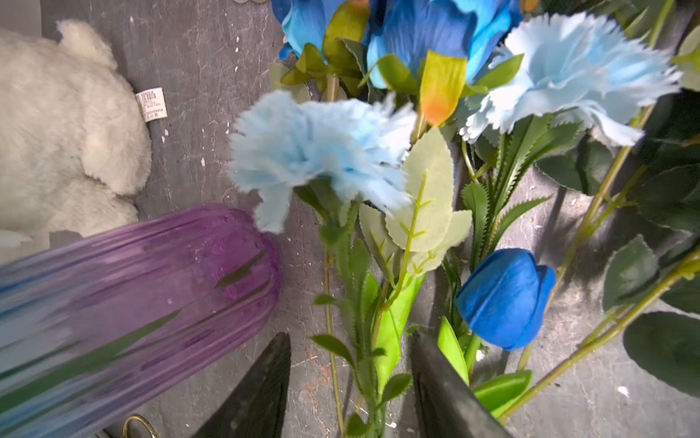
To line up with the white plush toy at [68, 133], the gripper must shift left.
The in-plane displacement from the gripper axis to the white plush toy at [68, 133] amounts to 8.5 in to the left and 2.1 in up.
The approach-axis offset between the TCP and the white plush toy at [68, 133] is 5.1 in.
